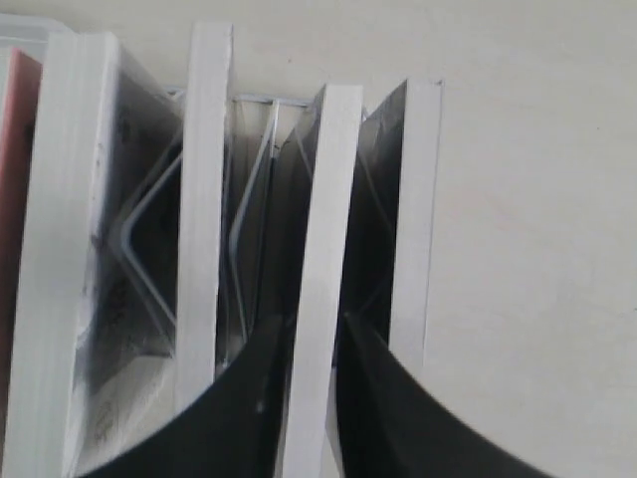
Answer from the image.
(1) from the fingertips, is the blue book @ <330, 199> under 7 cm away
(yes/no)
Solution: Yes.
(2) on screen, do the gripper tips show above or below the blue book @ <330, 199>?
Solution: Below.
